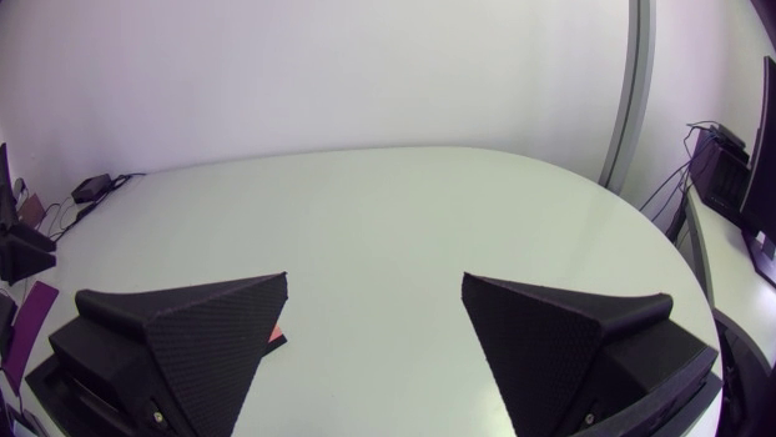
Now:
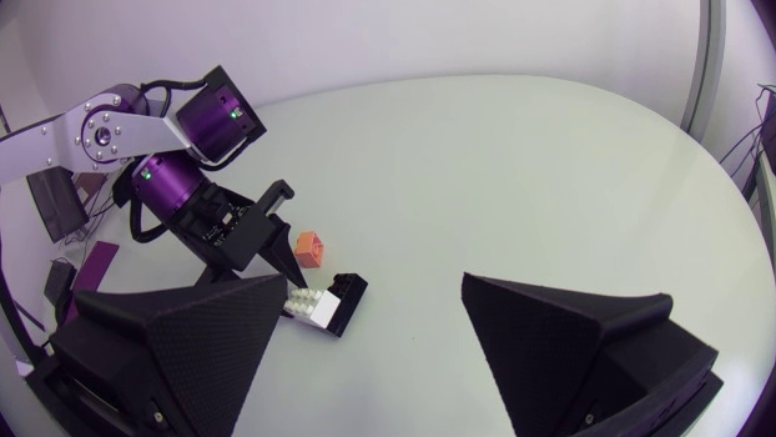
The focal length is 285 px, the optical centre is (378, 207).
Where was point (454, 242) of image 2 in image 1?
[367, 313]
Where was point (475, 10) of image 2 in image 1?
[402, 85]
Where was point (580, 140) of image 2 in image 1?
[491, 210]
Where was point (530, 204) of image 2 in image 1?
[438, 275]
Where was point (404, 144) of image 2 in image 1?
[325, 219]
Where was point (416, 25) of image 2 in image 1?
[344, 99]
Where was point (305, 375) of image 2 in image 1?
[242, 428]
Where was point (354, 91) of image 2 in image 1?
[283, 161]
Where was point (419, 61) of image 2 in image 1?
[345, 134]
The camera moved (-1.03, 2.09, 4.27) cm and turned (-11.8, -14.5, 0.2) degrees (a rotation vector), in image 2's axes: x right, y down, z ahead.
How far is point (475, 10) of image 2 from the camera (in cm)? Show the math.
Same point in image 1: (402, 85)
Lens distortion: too large to triangulate
Depth ~ 49.9 cm
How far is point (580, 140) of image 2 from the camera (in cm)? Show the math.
Same point in image 1: (491, 210)
Lens distortion: too large to triangulate
Depth ~ 37.3 cm
